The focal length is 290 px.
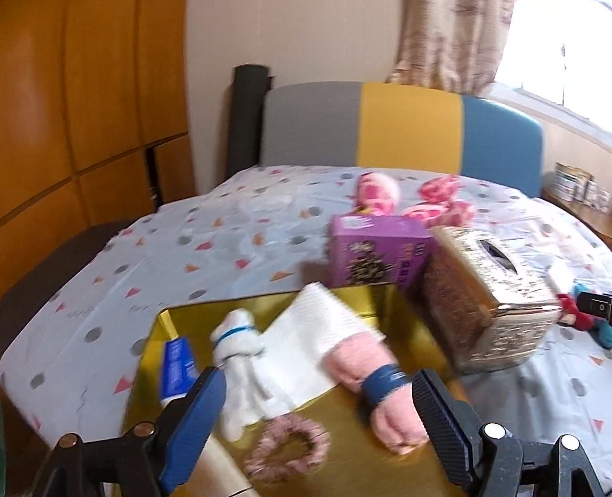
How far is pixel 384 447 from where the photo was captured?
0.648ft

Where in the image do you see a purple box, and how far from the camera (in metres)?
(378,255), 0.334 metres

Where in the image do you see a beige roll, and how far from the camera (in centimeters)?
(231, 495), 14.4 centimeters

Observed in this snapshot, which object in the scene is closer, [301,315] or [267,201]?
[301,315]

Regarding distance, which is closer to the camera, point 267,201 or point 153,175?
point 267,201

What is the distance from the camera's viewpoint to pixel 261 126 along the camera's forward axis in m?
1.165

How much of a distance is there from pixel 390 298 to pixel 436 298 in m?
0.058

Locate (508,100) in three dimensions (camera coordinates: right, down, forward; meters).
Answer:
(0.950, -0.766, 1.014)

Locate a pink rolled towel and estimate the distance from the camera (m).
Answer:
[378,382], 0.223 m

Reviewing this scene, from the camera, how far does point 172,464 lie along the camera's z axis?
5.4 cm

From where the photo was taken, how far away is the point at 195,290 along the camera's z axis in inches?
16.15

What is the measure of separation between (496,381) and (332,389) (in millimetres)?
188

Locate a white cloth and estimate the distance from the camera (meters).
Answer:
[307,340], 0.292 meters

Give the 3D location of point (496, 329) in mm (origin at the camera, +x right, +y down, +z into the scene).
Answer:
(179, 70, 221)

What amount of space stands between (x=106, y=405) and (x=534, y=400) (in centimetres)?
48.4

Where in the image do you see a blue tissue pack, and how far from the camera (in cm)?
(177, 373), 21.0 cm

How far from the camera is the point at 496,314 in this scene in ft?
0.711

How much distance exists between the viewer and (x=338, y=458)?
0.192m

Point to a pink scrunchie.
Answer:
(288, 448)

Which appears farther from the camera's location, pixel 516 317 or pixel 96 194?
pixel 96 194

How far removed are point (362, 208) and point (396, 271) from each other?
0.128 metres

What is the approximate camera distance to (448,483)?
0.157 metres

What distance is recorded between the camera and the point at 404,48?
0.985 meters
